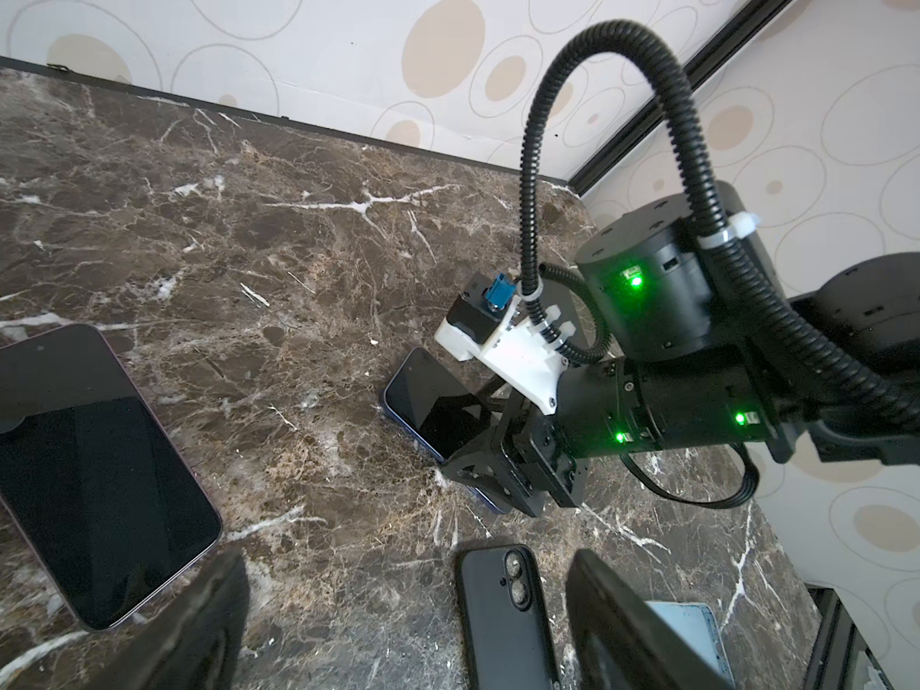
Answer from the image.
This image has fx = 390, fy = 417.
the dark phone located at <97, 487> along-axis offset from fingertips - 0.09 m.
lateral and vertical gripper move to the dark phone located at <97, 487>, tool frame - 0.16 m to the left and 0.07 m down.
